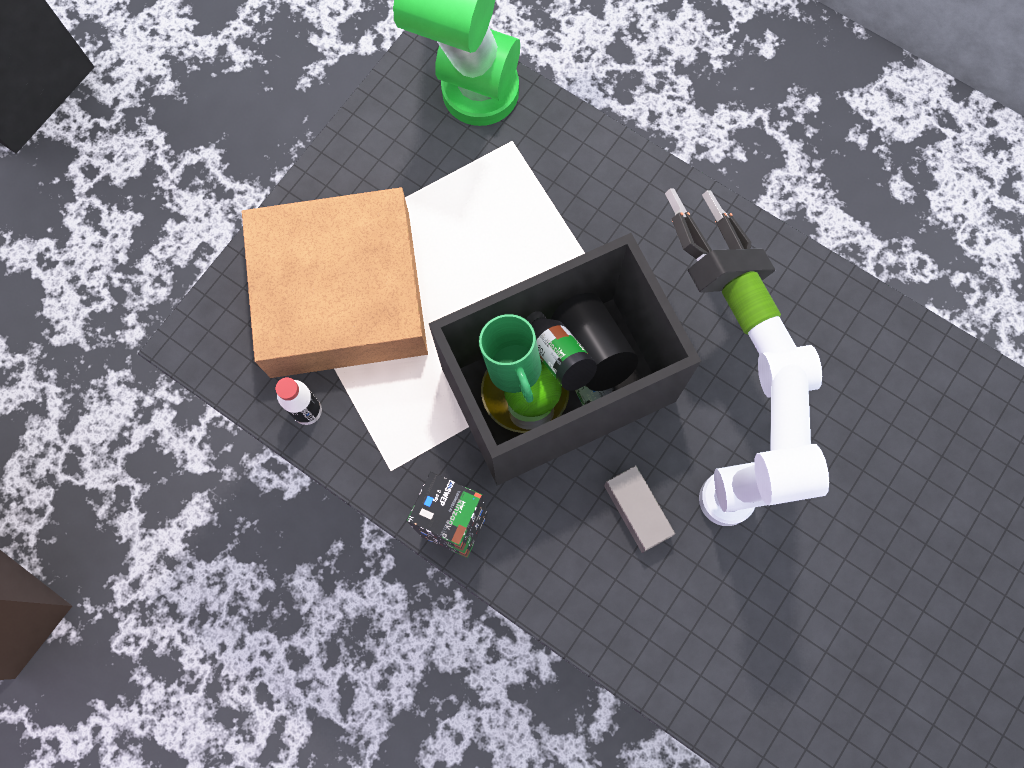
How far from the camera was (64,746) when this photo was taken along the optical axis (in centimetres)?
220.4

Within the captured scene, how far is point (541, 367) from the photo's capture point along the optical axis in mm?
1377

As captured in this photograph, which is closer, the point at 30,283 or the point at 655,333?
the point at 655,333

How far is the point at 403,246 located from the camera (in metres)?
1.45

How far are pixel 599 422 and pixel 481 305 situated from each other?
9.14 inches

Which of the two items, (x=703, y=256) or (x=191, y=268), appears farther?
(x=191, y=268)

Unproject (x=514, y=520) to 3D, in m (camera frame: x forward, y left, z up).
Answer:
(1.438, -0.004, -0.201)

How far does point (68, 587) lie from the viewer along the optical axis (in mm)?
2295

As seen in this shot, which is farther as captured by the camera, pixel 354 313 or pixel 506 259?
pixel 506 259

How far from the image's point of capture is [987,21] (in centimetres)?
239.4

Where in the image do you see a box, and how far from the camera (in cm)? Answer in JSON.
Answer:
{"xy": [333, 283], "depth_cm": 143.8}

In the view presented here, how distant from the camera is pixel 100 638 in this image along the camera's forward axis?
2264 mm

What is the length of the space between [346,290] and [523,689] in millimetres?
1179

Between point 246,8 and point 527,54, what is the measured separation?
2.595 feet

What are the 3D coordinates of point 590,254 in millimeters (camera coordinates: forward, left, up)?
(1309, -105, 174)

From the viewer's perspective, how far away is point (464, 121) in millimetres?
1599

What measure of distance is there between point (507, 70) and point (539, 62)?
1.20 metres

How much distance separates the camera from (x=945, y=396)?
147.8 cm
